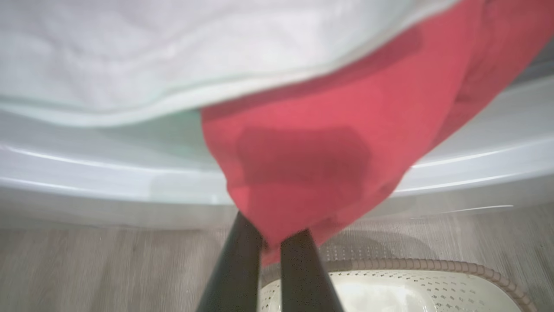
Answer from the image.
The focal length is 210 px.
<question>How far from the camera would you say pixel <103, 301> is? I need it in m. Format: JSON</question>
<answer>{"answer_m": 0.357}</answer>
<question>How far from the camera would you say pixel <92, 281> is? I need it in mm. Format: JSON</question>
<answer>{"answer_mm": 374}</answer>
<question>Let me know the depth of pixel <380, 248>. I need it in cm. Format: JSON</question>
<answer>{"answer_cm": 34.9}</answer>
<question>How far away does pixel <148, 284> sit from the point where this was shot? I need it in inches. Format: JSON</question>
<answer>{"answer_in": 14.2}</answer>
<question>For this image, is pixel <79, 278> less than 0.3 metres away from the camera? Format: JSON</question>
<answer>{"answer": false}</answer>
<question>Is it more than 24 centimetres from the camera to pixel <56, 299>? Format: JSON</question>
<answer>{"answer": true}</answer>
